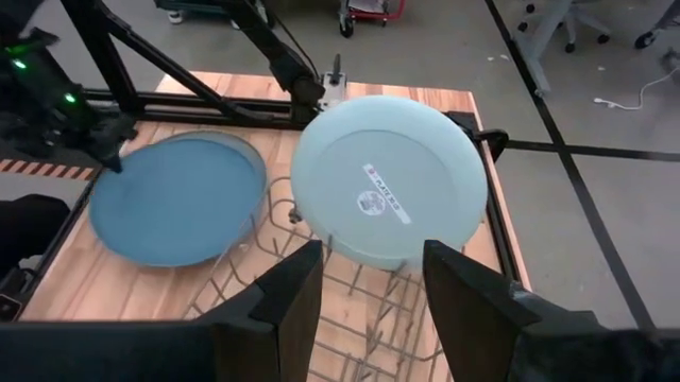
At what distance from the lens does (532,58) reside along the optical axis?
93.40 inches

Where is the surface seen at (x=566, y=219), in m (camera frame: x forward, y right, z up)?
(1.658, 1.092, -0.129)

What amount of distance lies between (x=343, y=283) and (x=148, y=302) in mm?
296

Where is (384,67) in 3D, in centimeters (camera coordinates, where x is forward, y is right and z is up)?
(235.4, 28.5, 86.2)

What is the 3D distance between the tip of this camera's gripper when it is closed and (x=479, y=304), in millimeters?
42

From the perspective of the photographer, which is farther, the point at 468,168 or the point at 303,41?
the point at 303,41

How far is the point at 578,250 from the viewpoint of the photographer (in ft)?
5.084

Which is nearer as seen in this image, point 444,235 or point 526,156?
point 444,235

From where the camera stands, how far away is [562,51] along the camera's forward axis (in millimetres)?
2632

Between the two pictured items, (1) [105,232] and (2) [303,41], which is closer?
(1) [105,232]

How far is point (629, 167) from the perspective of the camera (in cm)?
190.1

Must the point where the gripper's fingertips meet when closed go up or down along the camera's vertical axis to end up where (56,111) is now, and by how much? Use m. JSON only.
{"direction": "up", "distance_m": 0.132}

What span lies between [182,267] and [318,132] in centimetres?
32.7

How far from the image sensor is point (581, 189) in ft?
5.830

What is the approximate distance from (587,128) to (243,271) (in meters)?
2.311

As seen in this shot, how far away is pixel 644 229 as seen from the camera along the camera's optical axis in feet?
5.396

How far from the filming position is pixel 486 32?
2.752 meters

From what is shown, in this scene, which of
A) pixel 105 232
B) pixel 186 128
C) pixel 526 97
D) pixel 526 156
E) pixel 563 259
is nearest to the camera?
pixel 105 232

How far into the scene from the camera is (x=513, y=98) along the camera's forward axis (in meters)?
2.224

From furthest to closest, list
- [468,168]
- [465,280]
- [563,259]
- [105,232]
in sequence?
[563,259] > [105,232] > [468,168] > [465,280]

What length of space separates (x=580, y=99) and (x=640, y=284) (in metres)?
1.333

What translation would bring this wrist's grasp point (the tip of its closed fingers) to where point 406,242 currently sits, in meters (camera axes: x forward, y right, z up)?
(0.297, 0.065, -0.040)

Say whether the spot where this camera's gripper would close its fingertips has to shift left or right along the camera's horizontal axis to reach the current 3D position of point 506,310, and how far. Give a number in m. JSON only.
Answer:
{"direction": "right", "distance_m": 0.019}

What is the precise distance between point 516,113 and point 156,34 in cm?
249.2

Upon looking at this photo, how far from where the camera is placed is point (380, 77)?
89.85 inches

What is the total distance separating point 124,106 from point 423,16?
108.17 inches

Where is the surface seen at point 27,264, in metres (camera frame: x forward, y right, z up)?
(0.555, -0.515, -0.118)
